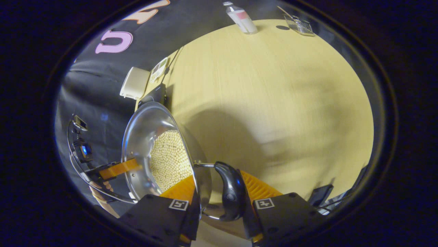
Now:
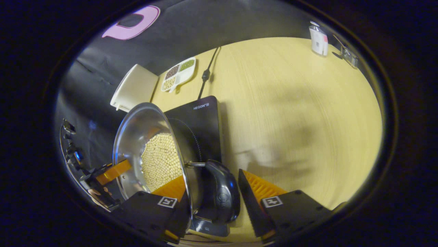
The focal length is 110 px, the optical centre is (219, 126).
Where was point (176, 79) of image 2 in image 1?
[157, 73]
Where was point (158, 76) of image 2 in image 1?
[149, 71]
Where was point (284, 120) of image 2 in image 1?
[192, 90]
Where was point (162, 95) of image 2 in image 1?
[150, 85]
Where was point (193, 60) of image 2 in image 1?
[166, 59]
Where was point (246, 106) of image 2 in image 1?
[179, 85]
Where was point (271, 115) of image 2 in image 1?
[187, 88]
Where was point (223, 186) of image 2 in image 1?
on the gripper
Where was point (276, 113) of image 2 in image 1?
[189, 86]
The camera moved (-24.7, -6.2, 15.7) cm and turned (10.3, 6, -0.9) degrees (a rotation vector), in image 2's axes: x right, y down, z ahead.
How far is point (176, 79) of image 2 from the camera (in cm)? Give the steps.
In image 1: (157, 73)
Lens distortion: too large to triangulate
Depth by eye ≈ 33.4 cm
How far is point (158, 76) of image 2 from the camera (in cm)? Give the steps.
In image 1: (149, 71)
Lens distortion: too large to triangulate
Depth by eye ≈ 44.5 cm
